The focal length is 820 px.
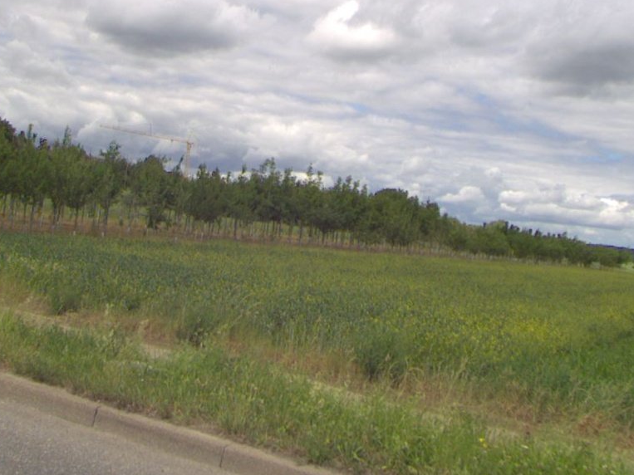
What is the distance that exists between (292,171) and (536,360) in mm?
45304

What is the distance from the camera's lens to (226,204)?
53798 mm

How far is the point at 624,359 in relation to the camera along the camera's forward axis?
755 inches

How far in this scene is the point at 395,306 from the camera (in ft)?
61.1

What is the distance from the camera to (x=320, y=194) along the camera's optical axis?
70.3m

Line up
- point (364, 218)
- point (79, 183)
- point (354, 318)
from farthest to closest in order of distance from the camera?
point (364, 218)
point (79, 183)
point (354, 318)

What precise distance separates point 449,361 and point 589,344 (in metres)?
8.79

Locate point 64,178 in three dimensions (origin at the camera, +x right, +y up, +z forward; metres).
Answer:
(-11.21, 2.55, 35.34)

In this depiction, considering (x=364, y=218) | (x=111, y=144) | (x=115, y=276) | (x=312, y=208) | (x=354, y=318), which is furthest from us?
(x=364, y=218)

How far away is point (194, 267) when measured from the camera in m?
22.5

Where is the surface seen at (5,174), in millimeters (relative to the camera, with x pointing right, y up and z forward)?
(-13314, 2570, 33825)

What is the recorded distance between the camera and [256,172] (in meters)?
63.0

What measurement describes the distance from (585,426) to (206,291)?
345 inches

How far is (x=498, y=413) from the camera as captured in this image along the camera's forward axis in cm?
1175

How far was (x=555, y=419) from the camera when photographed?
1151 cm

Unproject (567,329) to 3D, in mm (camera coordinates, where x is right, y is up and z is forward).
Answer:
(5726, -2031, 19793)

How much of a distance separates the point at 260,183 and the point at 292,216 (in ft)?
13.0

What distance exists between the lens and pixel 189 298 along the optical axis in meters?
15.8

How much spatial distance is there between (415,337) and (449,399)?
1.63 metres

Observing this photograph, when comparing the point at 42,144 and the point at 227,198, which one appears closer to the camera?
the point at 42,144

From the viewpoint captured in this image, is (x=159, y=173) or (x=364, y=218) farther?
(x=364, y=218)

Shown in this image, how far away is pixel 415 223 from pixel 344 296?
187 feet
